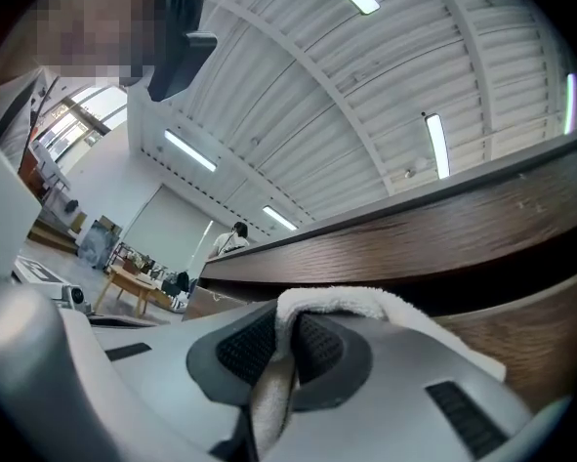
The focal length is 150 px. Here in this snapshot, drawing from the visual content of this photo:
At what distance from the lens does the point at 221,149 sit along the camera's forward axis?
2404 mm

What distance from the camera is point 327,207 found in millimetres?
3335

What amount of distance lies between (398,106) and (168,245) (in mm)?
5494

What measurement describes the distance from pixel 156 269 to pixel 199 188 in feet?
8.134

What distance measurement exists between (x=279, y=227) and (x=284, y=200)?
57.56 inches

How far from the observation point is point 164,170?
10.595ft

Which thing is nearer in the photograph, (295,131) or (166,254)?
(295,131)

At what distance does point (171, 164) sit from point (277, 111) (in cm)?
326.2

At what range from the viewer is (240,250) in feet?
0.957

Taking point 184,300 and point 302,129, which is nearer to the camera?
point 302,129

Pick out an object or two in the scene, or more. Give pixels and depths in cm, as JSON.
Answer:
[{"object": "cloth", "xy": [359, 303], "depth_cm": 9.8}]

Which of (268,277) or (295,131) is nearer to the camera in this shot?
(268,277)

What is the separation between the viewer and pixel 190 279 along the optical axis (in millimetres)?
3533

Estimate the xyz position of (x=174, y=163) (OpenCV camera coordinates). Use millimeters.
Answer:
(-2992, -1757, 3051)

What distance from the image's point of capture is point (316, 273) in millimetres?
133

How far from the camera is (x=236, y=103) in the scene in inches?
68.08

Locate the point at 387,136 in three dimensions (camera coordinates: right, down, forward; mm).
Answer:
(1465, -1376, 1714)

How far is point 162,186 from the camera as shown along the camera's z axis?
3322mm
